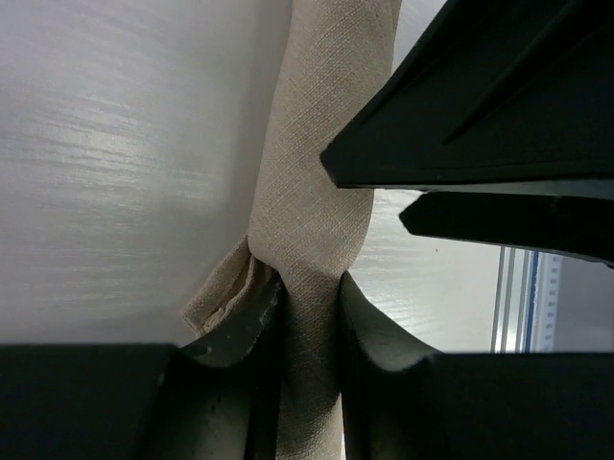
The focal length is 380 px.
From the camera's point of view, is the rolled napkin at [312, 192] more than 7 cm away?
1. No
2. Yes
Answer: 2
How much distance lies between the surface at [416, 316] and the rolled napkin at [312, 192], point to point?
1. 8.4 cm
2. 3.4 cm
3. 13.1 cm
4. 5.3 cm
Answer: 3
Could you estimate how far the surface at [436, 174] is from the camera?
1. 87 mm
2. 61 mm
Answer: 1
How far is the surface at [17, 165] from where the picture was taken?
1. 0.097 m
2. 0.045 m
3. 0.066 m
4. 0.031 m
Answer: 1
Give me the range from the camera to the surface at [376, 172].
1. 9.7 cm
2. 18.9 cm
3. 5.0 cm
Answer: 1
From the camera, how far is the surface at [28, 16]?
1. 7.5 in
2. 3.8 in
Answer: 2
